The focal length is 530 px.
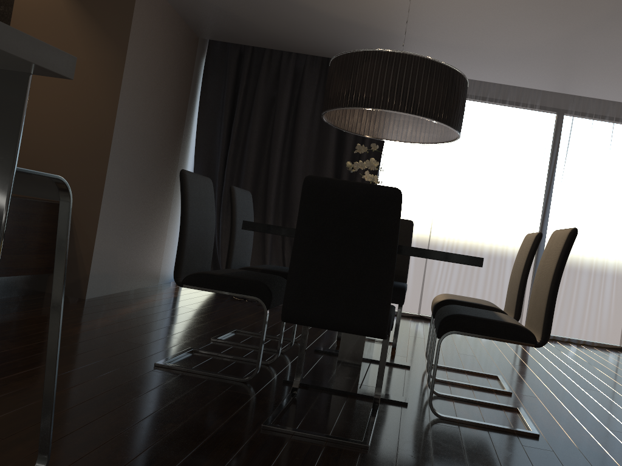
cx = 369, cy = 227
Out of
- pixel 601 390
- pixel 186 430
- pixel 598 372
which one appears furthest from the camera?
pixel 598 372

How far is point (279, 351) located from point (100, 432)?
47.9 inches

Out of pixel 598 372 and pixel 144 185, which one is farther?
pixel 144 185

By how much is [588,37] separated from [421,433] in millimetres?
3200

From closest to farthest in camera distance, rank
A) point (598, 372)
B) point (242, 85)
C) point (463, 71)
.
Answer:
1. point (598, 372)
2. point (463, 71)
3. point (242, 85)

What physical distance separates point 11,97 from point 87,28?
367 cm

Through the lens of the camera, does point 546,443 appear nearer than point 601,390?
Yes

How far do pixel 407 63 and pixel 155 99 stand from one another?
2.82 metres

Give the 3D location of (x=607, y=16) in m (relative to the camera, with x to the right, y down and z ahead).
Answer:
(1.60, -1.43, 3.60)

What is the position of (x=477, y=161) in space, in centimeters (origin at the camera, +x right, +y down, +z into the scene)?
(116, -72, 576)

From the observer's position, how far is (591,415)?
115 inches

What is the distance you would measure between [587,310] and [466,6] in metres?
3.56

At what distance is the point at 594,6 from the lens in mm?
3505

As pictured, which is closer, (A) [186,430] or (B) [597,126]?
(A) [186,430]

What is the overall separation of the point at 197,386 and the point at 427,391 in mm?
1210

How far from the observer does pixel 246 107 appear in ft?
18.5

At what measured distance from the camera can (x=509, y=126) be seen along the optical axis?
574 centimetres

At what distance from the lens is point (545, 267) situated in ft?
8.56

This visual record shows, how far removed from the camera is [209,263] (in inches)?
116

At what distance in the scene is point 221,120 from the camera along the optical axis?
5.66 metres

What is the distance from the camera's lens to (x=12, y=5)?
4.09 meters

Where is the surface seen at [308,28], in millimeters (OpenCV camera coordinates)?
(-533, -1736, 4646)

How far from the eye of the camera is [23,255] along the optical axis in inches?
143
